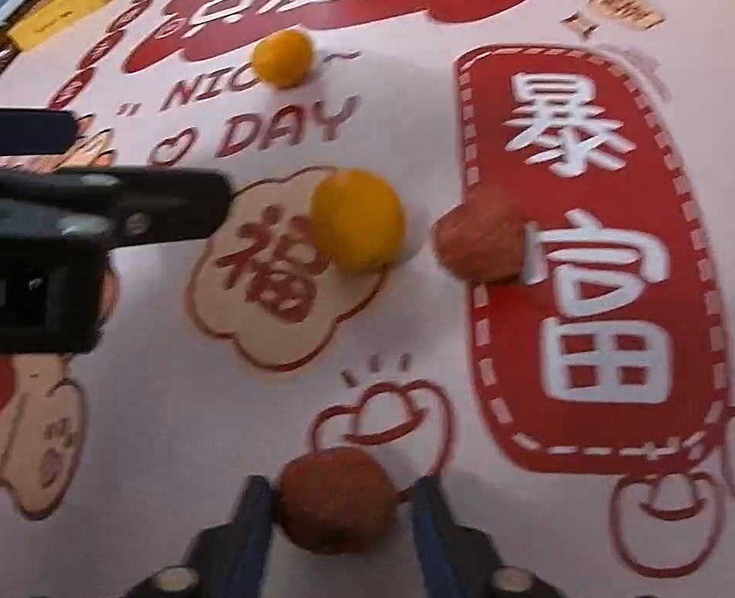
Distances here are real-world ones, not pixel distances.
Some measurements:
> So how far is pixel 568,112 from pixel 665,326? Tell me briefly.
Roughly 10.5 cm in a straight line.
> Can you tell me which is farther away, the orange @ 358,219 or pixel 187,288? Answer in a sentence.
Pixel 187,288 is farther.
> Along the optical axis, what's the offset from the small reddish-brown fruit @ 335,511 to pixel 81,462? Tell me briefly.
Around 4.7 cm deeper.
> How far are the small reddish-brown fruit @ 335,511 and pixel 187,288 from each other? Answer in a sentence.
My estimate is 11.4 cm.
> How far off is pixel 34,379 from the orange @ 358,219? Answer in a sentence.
I get 17.0 cm.
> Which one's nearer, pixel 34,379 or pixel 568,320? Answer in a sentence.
It's pixel 568,320.
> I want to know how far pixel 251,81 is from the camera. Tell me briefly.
Somewhere near 24.9 cm.
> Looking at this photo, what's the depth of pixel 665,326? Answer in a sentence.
I'd say 13.4 cm.
